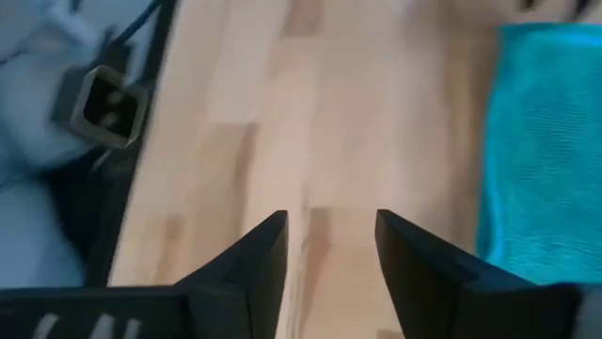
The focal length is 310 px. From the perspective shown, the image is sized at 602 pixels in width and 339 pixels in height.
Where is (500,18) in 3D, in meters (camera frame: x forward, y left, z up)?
(0.200, -0.131, 0.101)

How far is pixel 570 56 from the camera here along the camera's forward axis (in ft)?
0.594

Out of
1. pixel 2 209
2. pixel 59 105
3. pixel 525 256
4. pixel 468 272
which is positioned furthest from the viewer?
pixel 2 209

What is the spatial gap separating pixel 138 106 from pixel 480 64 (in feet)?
0.816

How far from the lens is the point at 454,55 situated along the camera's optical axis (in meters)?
0.201

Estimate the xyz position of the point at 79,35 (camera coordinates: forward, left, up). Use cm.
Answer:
(30.6, 22.6, 13.7)

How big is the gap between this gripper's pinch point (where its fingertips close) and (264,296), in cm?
4.4

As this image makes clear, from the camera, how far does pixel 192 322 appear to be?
0.036 metres

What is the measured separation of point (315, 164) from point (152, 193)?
127mm

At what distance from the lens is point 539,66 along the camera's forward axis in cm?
18.4

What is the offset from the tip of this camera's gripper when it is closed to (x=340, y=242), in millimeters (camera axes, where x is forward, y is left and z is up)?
(76, -12, -25)

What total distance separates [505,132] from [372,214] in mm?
92

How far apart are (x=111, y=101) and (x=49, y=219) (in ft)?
0.396

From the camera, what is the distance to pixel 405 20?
0.218m

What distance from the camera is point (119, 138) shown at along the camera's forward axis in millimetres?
223

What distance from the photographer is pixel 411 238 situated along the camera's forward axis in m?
0.080

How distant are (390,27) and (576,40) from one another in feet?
0.363

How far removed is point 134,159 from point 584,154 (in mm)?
299

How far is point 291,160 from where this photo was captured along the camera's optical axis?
0.209m

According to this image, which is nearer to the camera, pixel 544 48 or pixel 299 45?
pixel 544 48

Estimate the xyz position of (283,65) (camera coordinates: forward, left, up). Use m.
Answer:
(0.234, 0.014, 0.081)

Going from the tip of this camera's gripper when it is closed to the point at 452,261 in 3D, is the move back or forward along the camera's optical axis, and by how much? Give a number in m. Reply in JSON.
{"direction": "back", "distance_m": 0.042}

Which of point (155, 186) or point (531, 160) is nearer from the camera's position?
point (531, 160)

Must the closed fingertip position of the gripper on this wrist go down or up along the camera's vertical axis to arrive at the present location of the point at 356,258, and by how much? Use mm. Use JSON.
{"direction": "down", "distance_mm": 33}

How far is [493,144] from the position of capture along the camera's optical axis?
7.02 inches

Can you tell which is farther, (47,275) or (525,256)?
(47,275)

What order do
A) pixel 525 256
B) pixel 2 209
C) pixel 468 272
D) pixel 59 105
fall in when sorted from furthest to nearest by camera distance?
pixel 2 209 > pixel 59 105 > pixel 525 256 > pixel 468 272
